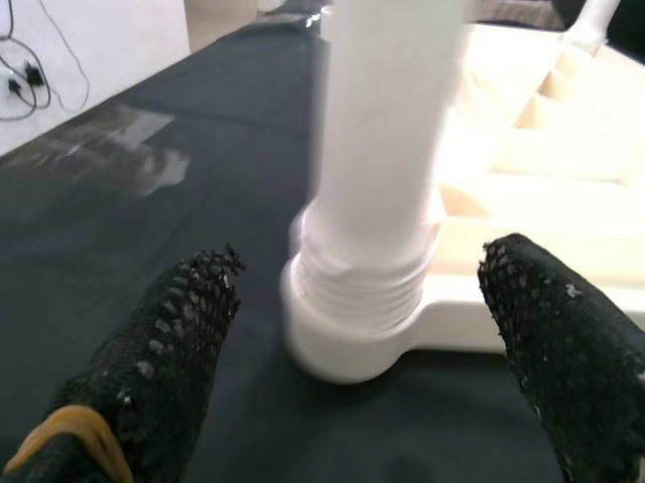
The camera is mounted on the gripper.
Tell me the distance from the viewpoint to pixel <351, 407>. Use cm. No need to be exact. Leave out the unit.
16
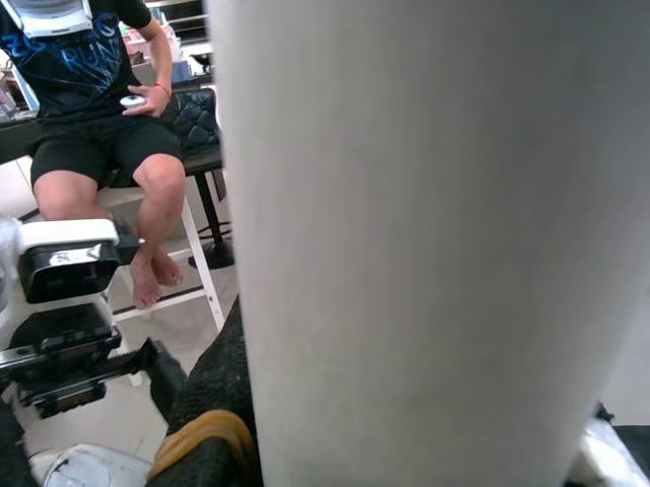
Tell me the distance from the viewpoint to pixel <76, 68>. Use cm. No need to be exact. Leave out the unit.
105
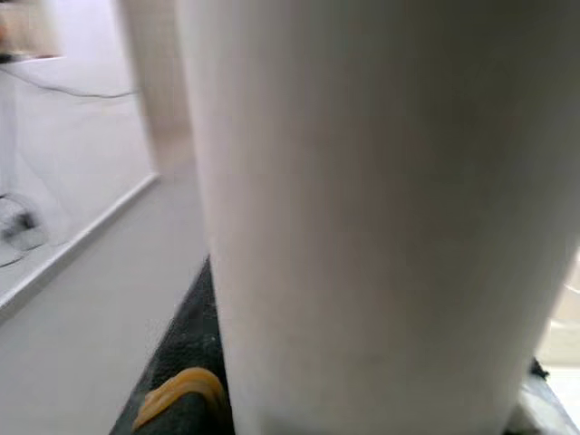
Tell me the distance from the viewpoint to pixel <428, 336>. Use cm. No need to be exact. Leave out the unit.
6
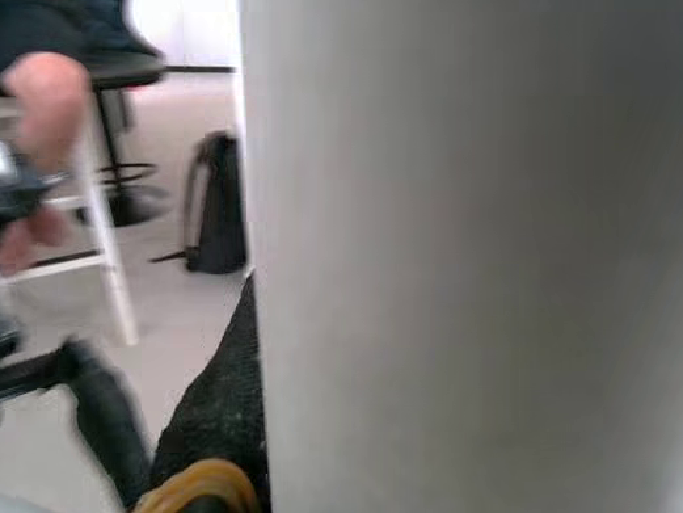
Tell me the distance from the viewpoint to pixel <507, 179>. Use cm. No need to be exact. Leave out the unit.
5
